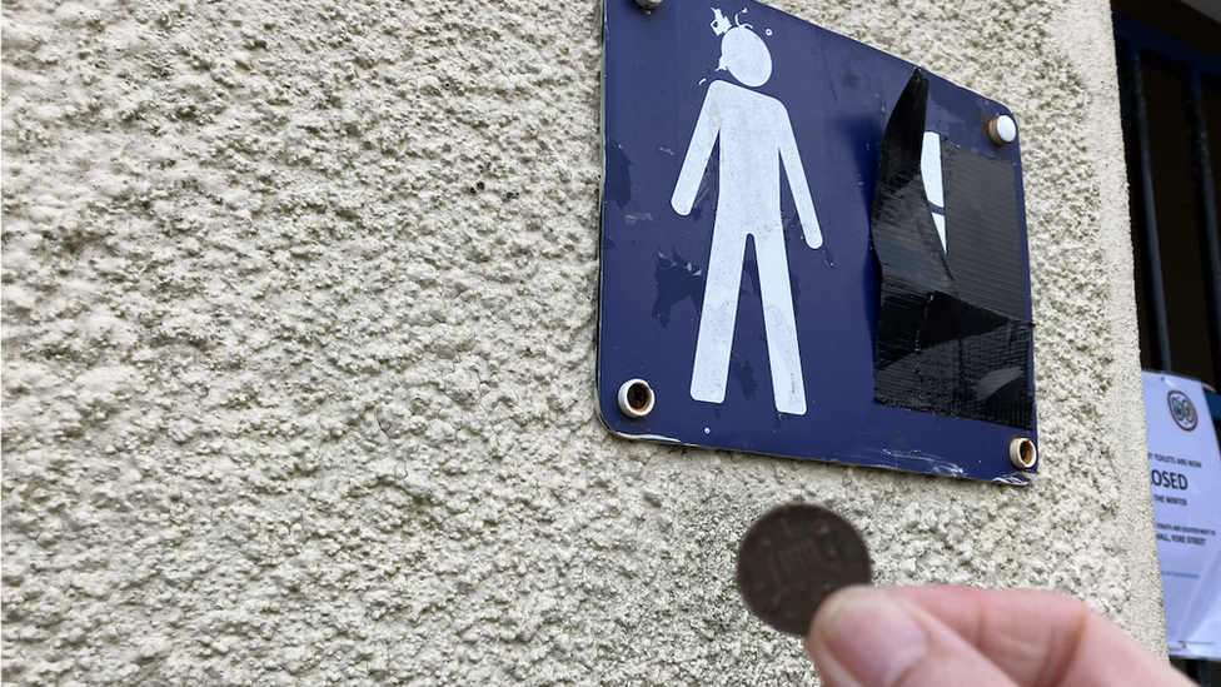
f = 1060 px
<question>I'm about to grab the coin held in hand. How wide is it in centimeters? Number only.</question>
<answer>2.0</answer>
